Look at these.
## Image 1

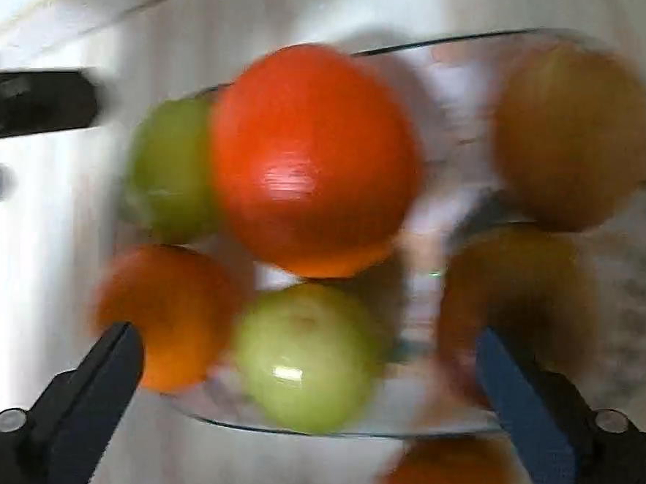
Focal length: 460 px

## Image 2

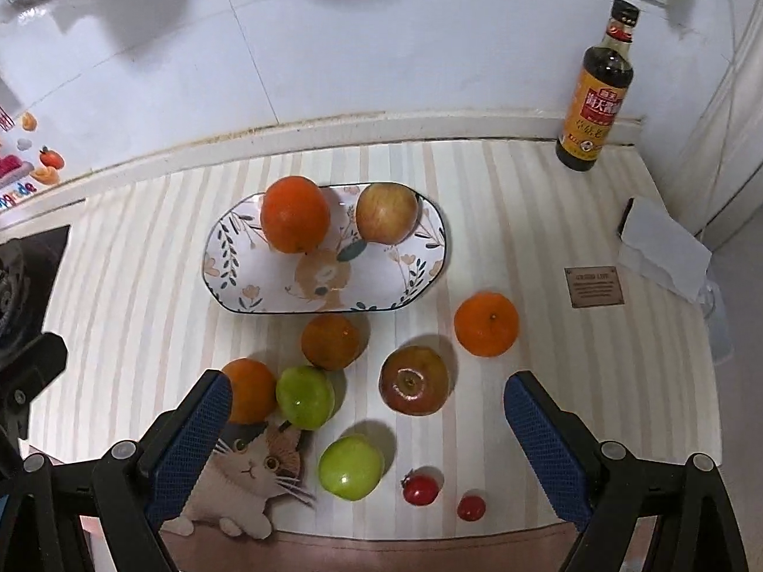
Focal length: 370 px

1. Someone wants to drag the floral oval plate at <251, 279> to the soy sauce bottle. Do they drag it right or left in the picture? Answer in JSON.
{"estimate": "right"}
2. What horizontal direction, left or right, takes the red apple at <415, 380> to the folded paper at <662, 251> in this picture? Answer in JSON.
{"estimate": "right"}
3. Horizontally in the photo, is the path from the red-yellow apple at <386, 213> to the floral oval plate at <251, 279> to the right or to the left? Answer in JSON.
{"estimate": "left"}
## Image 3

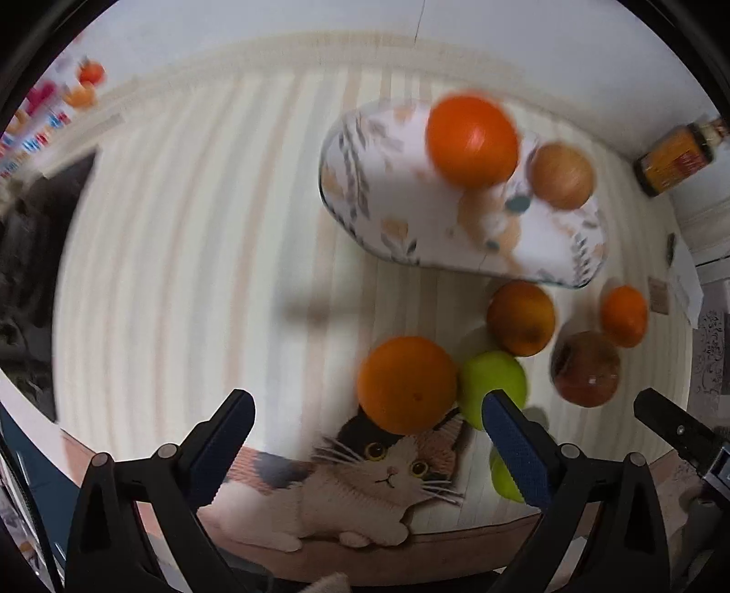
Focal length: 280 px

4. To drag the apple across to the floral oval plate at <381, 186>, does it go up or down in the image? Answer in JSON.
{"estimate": "up"}
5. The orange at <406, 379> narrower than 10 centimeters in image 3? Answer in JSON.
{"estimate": true}
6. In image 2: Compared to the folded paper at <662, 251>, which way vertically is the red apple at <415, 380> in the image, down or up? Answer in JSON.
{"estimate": "down"}
